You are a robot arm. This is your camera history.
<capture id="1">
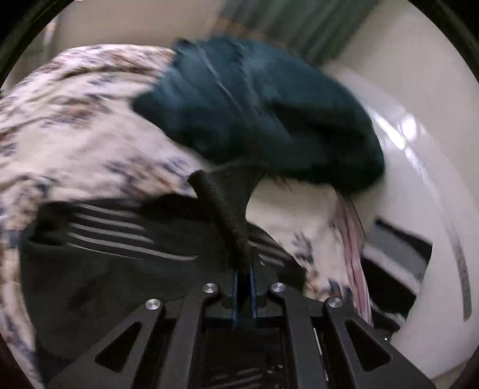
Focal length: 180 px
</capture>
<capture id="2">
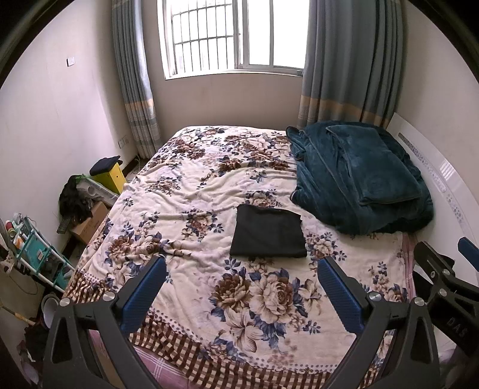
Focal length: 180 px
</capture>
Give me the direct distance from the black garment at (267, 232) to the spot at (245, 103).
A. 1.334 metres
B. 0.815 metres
A
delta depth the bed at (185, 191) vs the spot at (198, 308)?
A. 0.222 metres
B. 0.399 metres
B
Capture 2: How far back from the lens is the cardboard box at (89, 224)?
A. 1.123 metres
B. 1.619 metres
A
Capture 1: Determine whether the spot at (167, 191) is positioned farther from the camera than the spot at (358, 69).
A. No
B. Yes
A
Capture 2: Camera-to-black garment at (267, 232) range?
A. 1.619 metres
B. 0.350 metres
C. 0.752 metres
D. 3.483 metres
C
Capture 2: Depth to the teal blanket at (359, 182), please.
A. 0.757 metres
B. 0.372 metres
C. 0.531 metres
A
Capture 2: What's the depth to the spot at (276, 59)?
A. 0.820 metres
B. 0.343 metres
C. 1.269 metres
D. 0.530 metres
C
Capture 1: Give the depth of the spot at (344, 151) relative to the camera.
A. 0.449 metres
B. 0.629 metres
A
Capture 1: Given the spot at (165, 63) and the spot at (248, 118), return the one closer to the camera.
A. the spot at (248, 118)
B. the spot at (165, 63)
A
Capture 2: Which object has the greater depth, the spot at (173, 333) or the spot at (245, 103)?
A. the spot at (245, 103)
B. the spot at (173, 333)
A
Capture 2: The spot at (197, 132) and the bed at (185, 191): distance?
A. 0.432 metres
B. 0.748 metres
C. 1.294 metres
B
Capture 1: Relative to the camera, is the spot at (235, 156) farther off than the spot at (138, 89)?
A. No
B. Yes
A
